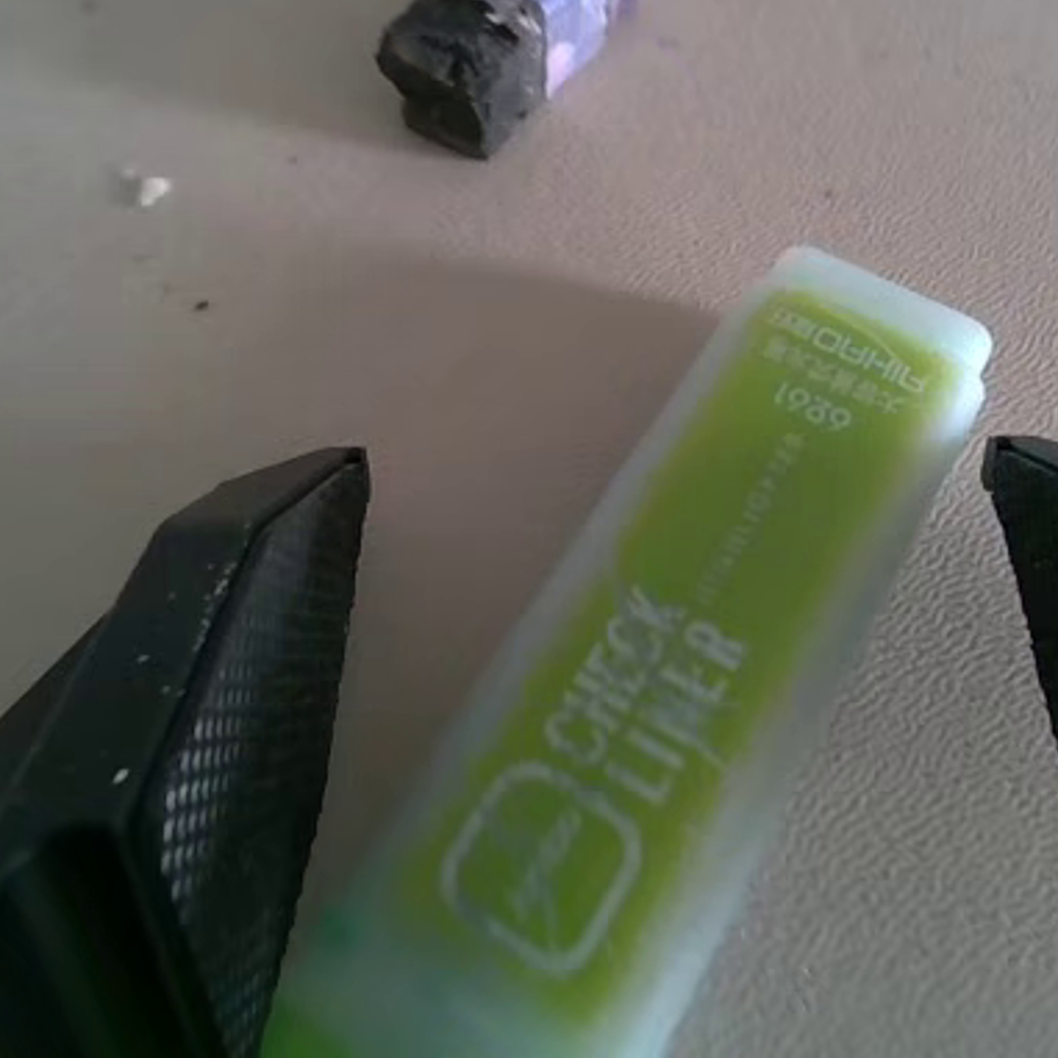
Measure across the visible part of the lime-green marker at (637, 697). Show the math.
Actual size ~ 2.4 cm
Endpoints: (511, 633), (795, 779)
Apparent size = sqrt((795 - 511)**2 + (779 - 633)**2) = 319 px
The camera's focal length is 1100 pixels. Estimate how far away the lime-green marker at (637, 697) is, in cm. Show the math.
Depth = focal length * actual size / apparent size = 1100 * 2.4 / 319 = 8.3 cm
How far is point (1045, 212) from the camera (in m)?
0.131
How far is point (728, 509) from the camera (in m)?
0.092
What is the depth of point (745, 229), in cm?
12.9
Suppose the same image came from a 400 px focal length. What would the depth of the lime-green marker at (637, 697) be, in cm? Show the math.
Depth = focal length * actual size / apparent size = 400 * 2.4 / 319 = 3.0 cm
